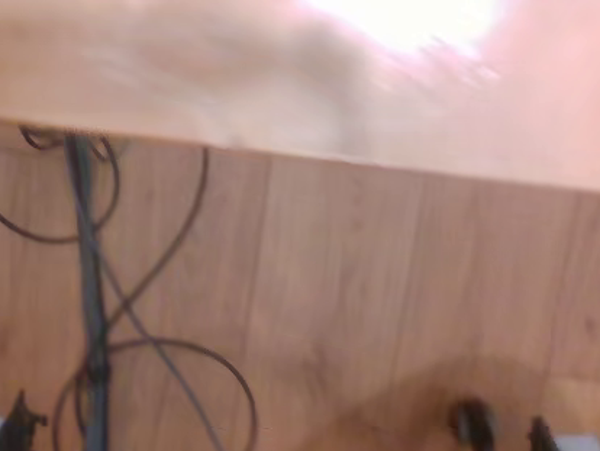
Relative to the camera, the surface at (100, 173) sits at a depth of one hundred two centimetres.
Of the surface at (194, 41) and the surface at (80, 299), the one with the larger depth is the surface at (80, 299).
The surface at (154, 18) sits thirty centimetres from the camera.
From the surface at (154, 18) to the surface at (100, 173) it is seventy-four centimetres.
